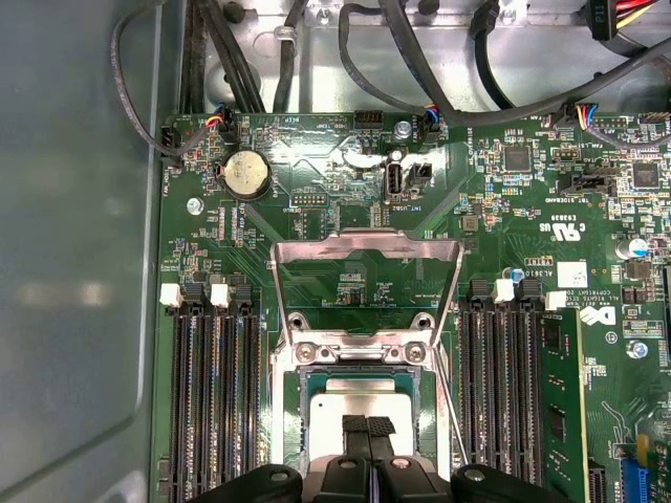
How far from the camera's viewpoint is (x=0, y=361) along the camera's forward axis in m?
0.103

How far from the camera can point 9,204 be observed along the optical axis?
106mm

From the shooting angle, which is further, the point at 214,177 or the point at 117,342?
the point at 214,177

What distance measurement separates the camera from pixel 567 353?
0.154 meters

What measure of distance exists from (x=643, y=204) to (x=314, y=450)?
0.594 ft

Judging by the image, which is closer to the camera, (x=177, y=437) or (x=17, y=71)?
(x=17, y=71)

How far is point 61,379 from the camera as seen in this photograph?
0.126 m

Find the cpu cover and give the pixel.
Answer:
(367, 248)

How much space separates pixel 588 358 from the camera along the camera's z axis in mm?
180

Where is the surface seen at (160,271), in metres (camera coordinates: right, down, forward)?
(-0.079, 0.007, 0.186)

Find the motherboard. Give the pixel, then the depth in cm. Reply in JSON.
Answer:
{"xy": [316, 157], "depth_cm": 19.0}

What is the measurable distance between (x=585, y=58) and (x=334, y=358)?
7.62 inches

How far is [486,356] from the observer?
0.581ft

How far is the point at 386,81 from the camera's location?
0.207 meters

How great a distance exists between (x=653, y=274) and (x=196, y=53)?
0.241m

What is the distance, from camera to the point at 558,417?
159mm

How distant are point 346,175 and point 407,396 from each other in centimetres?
10.0

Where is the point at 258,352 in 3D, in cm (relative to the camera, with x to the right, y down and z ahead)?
(-3.4, 4.1, 18.0)

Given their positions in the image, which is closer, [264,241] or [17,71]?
[17,71]
